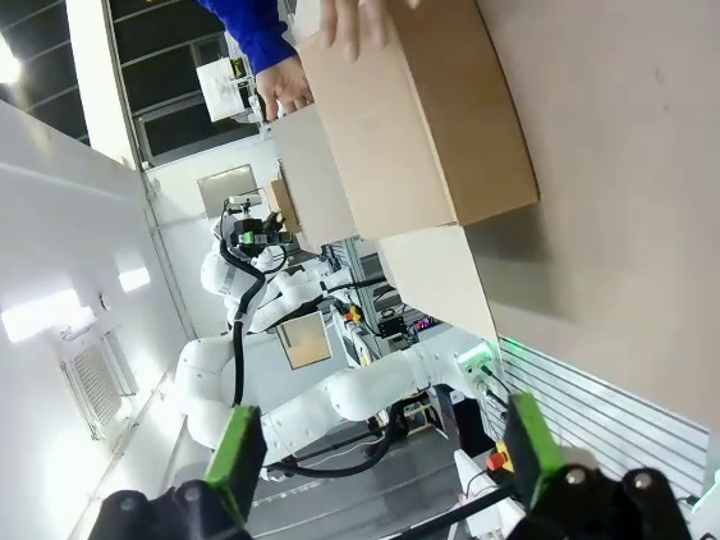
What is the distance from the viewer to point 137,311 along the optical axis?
14.607 ft

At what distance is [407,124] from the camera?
44.2 cm

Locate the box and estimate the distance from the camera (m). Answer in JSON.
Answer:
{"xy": [414, 129], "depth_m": 0.436}

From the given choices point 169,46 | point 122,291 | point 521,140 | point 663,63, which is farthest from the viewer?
point 169,46

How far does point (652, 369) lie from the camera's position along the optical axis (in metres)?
0.356

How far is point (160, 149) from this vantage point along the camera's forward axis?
235.94 inches

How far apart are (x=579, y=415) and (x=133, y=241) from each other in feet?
17.345

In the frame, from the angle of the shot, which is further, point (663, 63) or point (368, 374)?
point (368, 374)

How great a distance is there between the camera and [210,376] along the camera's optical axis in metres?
1.012

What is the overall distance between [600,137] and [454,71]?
0.160 m

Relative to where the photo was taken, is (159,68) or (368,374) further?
(159,68)

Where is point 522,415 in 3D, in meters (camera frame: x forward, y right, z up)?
(0.121, 0.046, -0.041)

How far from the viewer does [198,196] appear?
621.5 cm

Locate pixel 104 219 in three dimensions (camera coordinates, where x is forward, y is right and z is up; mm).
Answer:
(4216, -2624, 529)

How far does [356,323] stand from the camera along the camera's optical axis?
2.701 metres

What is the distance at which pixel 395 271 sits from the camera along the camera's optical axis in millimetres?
747

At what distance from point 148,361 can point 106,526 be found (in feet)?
15.768

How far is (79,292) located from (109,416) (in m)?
1.022
